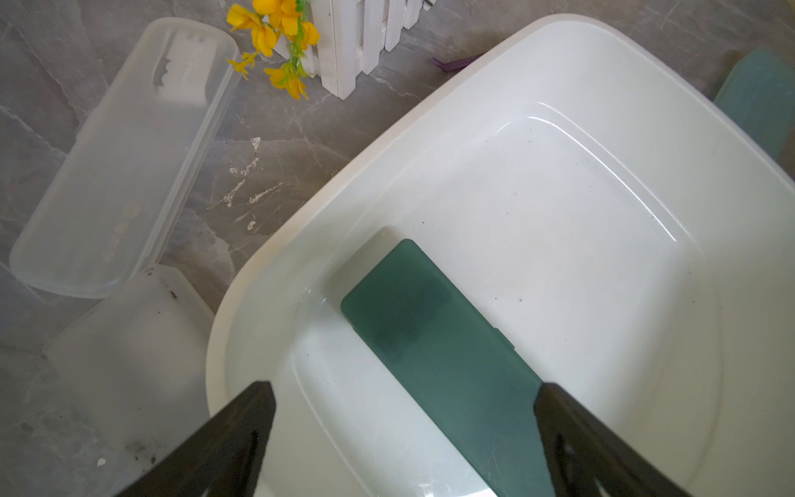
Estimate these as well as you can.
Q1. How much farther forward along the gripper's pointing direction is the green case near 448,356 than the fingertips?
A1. Roughly 7.3 centimetres.

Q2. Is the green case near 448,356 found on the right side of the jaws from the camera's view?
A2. Yes.

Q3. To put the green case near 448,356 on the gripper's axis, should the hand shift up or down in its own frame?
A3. Down.

